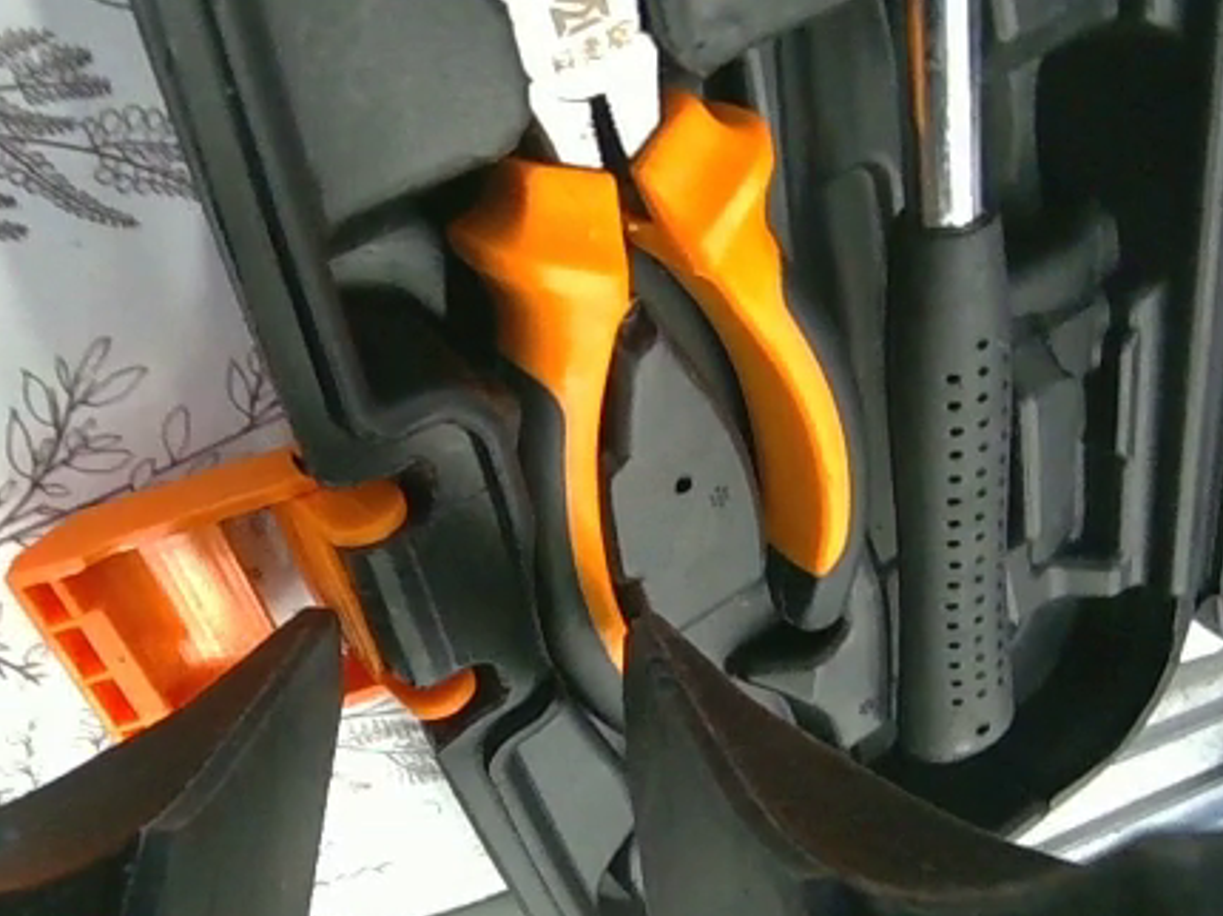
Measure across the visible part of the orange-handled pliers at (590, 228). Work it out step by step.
True size ≈ 3.8 cm
Edge pixels: (470, 266), (769, 173)
Size in the image = √((769 - 470)² + (266 - 173)²) = 313 px
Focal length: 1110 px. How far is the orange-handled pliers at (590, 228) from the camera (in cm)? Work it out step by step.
Depth = focal length · true size / size in the image = 1110 · 3.8 / 313 = 13.5 cm
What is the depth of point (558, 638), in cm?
15.3
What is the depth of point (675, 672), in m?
0.118
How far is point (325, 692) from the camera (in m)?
0.139
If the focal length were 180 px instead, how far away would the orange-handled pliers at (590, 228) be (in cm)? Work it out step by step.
Depth = focal length · true size / size in the image = 180 · 3.8 / 313 = 2.2 cm
